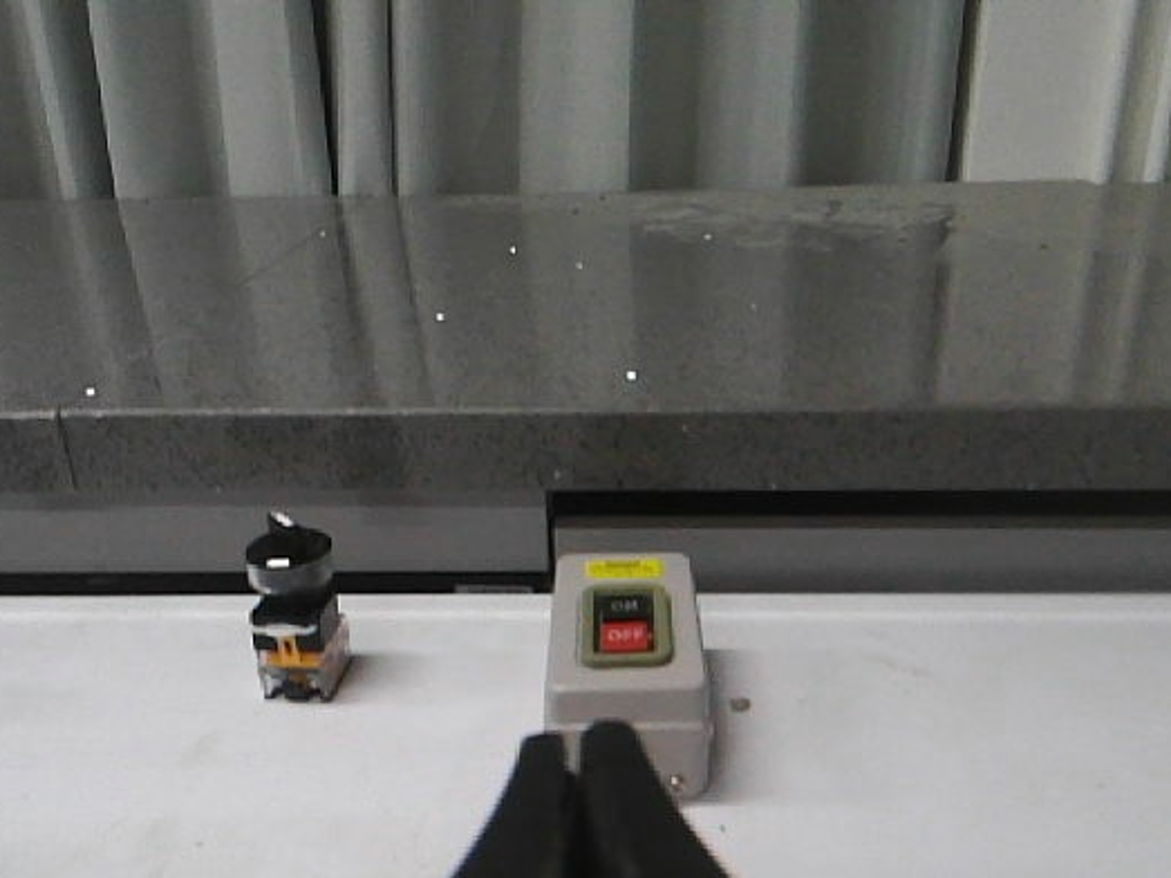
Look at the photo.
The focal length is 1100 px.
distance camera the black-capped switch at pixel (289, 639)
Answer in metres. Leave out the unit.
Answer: 0.448
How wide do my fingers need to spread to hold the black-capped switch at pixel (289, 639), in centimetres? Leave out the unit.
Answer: 3.6
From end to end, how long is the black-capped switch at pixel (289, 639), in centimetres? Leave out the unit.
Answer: 7.6
